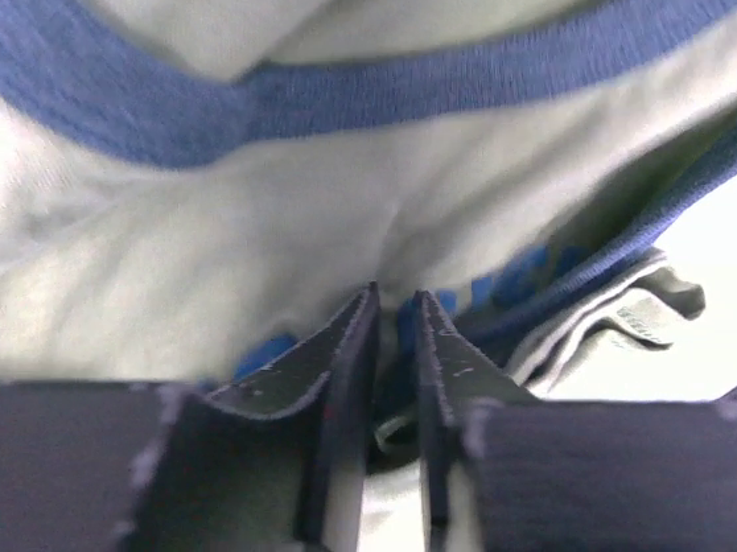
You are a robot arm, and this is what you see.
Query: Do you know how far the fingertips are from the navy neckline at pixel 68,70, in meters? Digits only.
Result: 0.094
